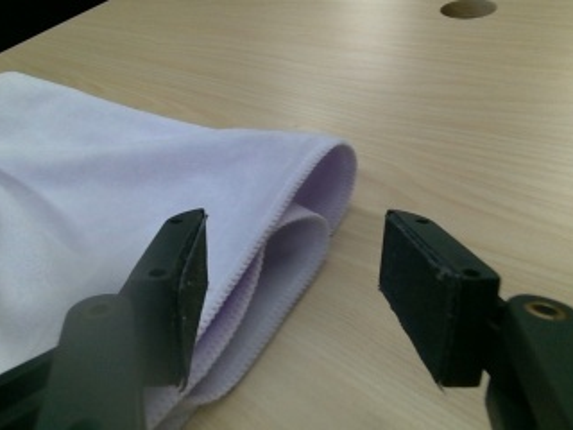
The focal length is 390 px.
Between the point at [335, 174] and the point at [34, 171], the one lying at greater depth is the point at [34, 171].
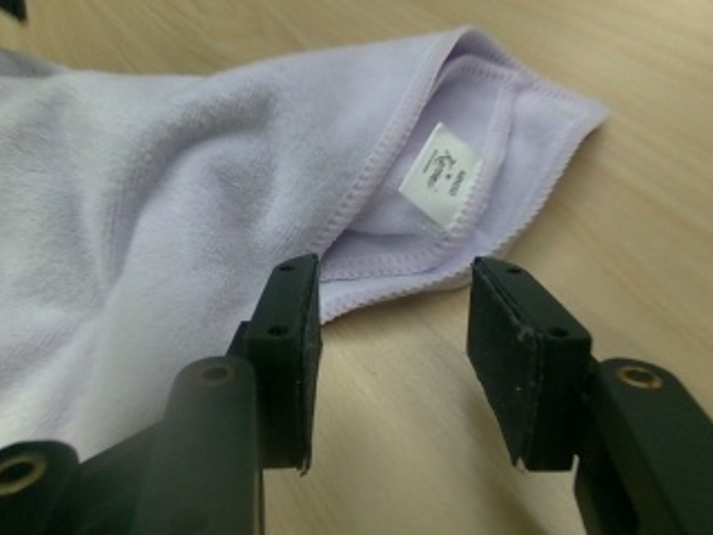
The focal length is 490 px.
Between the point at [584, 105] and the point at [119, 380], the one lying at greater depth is the point at [584, 105].
